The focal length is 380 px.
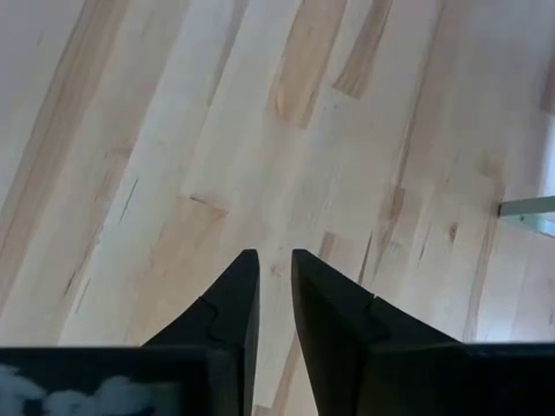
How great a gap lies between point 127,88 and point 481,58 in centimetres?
35.6

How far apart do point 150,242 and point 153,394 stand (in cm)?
27.0

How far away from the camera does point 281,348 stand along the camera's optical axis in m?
0.316

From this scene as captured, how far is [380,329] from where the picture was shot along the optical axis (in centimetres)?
6.4

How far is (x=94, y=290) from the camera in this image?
10.82 inches

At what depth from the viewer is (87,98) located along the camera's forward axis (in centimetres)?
28.4

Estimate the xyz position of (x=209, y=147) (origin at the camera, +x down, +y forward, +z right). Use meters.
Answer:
(-0.051, 0.311, -0.057)

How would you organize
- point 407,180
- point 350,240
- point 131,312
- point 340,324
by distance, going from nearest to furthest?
point 340,324
point 131,312
point 350,240
point 407,180

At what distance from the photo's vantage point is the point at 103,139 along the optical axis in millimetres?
285

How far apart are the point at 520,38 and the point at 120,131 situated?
427 millimetres

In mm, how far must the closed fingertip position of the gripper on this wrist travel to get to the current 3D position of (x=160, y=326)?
215

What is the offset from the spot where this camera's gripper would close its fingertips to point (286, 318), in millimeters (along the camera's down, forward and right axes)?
(75, 210, 5)

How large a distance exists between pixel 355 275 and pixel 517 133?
0.239 metres

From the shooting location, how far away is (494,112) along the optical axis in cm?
40.4

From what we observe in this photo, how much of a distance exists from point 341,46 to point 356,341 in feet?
1.132

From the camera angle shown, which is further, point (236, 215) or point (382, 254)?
point (382, 254)

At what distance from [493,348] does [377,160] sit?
334 mm

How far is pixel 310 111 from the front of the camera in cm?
34.2

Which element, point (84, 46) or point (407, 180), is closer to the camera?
point (84, 46)

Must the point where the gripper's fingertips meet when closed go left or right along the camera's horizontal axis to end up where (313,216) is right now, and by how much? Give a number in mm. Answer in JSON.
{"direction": "right", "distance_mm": 30}

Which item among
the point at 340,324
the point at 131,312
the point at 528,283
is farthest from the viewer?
the point at 528,283

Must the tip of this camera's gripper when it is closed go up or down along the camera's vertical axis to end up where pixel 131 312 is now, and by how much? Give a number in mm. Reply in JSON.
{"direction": "down", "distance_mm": 63}

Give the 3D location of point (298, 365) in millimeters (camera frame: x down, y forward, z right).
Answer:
(133, 319, 17)

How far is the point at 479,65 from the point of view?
0.404m

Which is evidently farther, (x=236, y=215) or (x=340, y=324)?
(x=236, y=215)

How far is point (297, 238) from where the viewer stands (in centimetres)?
32.8

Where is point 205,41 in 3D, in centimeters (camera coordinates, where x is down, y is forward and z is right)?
(-14.4, 31.7, -6.2)
